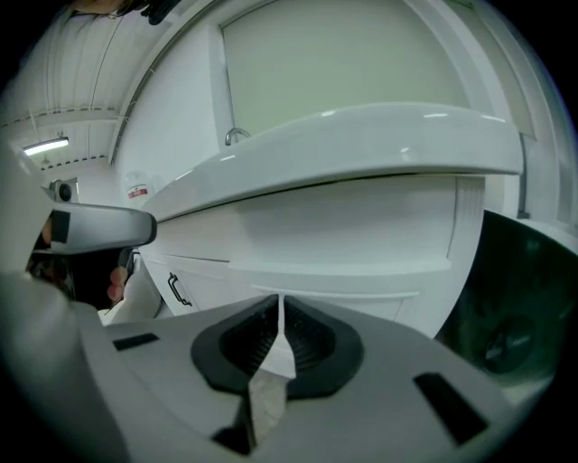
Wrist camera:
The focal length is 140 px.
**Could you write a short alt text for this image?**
Fisheye view from a gripper facing a white counter with cabinets below it and a faucet above.

**Which is closer to the camera if you compare the black handle at pixel (x=174, y=290) and the surface at (x=363, y=135)?**
The surface at (x=363, y=135)

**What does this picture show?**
It shows a wide-angle view past a grey gripper toward a glossy white counter with white cabinet fronts, with a person's hand at the left and a dark green container at the right.

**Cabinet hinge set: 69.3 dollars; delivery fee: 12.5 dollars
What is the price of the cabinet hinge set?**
69.3 dollars

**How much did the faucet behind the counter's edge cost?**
The photo can't show what the faucet cost.

